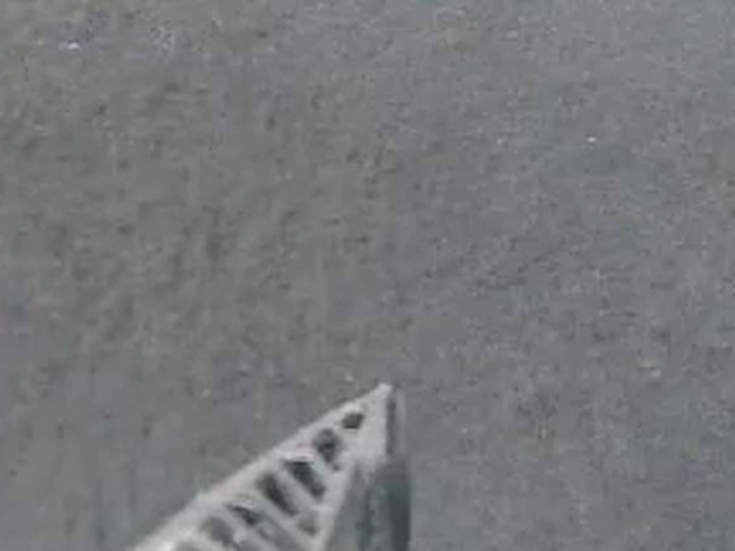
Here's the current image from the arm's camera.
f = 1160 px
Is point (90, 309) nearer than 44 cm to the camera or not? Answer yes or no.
Yes.
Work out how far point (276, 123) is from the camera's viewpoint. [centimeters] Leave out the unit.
24.9
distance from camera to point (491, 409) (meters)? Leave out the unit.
0.210
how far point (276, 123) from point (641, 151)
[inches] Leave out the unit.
3.1
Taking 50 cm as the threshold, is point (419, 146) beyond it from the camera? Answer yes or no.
No.
